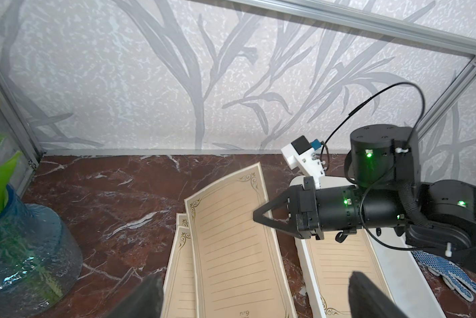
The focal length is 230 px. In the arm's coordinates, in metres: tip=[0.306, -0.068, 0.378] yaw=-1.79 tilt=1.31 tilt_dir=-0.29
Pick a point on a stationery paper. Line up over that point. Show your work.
Stationery paper: at (237, 269)
Where the gripper would land: below the picture
Gap right in the picture ~ 0.033 m
Gap up in the picture ~ 0.116 m
Picture right, in the arm's axes = (cos(yaw), sin(yaw)) = (cos(-1.79), sin(-1.79)) = (-0.217, -0.976)
Picture up, in the arm's axes = (-sin(yaw), cos(yaw)) = (0.976, -0.217)
Move = gap right * picture right + gap up * picture up = 0.033 * (-0.217, -0.976) + 0.116 * (0.976, -0.217) = (0.106, -0.057) m
Goal = tip + move = (0.306, -0.068) + (0.106, -0.057) = (0.412, -0.125) m
Distance to move = sqrt(0.106**2 + (-0.057)**2) = 0.120 m
Lined up to begin with (within 0.02 m)? 0.120 >= 0.02, so no
